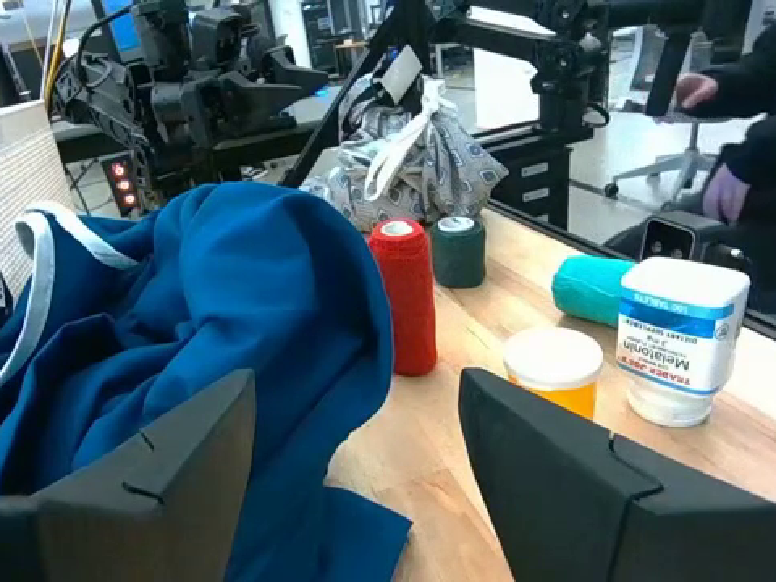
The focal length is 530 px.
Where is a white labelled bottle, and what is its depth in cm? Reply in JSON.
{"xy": [681, 338], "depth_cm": 25.9}
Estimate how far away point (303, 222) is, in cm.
18.4
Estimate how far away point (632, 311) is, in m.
0.28
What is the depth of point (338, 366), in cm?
19.2
